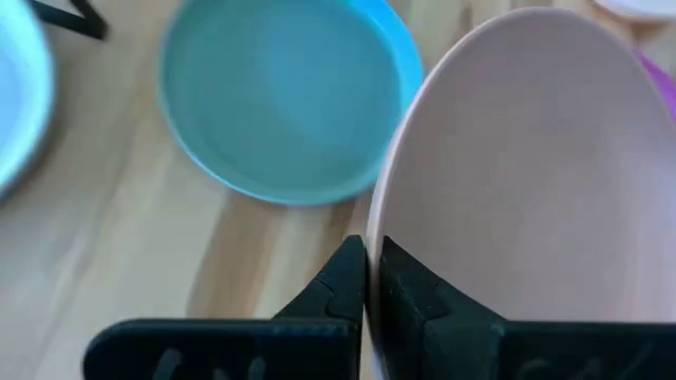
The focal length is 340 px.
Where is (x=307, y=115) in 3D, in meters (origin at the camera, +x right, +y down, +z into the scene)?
(-0.024, -0.058, 0.255)

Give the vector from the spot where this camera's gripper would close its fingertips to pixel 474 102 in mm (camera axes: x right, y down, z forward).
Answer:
(40, -52, 17)

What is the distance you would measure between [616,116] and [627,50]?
0.029 meters

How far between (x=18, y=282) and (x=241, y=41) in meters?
0.211

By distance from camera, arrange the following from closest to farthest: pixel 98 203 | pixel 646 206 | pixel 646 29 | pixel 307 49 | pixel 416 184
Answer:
pixel 416 184 < pixel 646 206 < pixel 98 203 < pixel 307 49 < pixel 646 29

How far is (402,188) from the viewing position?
4.50 inches

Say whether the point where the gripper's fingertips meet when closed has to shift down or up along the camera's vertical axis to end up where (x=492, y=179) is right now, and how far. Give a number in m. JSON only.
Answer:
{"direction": "up", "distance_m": 0.024}

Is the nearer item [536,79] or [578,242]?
[536,79]

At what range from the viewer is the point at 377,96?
0.269 m

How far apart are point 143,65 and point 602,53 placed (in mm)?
271

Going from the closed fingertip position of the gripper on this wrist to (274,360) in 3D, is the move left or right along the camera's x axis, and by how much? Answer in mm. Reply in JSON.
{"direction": "left", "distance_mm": 17}

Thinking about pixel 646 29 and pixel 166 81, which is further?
pixel 646 29

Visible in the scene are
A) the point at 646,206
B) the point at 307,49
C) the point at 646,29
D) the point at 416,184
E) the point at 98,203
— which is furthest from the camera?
the point at 646,29

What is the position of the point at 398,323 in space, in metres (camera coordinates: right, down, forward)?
(0.013, 0.028, 0.074)

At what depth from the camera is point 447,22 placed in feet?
0.983

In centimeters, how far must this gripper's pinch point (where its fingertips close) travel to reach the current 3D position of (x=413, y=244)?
1.8

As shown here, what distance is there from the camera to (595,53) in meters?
0.143

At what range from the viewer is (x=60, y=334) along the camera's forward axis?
0.662ft

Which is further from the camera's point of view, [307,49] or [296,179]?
[307,49]

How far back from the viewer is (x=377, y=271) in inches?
3.48

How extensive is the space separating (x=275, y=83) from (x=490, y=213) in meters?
0.183

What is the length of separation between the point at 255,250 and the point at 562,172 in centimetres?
18.3

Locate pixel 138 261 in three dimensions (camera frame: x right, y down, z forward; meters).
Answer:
(-0.129, 0.044, 0.217)

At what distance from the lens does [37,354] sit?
0.198 metres

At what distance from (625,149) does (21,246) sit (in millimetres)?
339

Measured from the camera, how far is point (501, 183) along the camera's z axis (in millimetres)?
140

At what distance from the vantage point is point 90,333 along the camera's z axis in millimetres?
205
